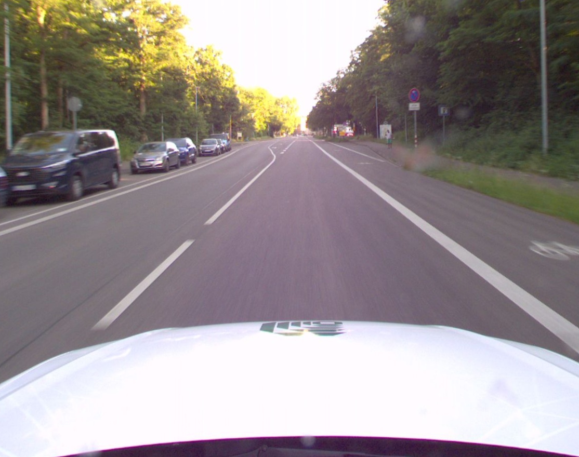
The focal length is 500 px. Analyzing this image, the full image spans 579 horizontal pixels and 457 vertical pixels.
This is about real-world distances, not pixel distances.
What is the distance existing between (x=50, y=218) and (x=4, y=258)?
3.86 m

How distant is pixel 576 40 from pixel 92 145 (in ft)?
58.8

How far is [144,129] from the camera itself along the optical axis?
142 ft

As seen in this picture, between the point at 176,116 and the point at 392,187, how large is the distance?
4500 centimetres

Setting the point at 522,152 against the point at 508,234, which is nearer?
the point at 508,234

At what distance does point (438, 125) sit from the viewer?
36.1 m

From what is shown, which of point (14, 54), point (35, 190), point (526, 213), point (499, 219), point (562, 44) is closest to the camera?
point (499, 219)

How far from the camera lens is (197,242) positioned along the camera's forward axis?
7.52 metres

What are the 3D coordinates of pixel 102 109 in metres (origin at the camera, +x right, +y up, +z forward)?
(-13.82, 8.65, 36.22)

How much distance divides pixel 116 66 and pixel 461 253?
4579 centimetres

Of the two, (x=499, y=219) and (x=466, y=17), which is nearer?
(x=499, y=219)

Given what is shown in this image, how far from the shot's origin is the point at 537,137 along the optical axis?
66.2ft

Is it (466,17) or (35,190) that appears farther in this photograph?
(466,17)

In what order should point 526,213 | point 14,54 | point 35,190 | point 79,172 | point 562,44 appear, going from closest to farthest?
point 526,213 → point 35,190 → point 79,172 → point 562,44 → point 14,54

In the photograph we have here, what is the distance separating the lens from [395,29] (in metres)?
33.4

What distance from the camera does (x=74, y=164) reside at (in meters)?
13.5

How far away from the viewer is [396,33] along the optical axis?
108ft

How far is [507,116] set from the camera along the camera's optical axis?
25211 millimetres

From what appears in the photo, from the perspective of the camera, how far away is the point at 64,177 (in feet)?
43.0

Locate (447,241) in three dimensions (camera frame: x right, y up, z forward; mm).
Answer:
(2232, -147, 7282)

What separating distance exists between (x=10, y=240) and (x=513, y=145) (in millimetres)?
19342

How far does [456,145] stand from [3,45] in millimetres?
23895

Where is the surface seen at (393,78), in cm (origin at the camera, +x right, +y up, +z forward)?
(752, 1074, 3514)
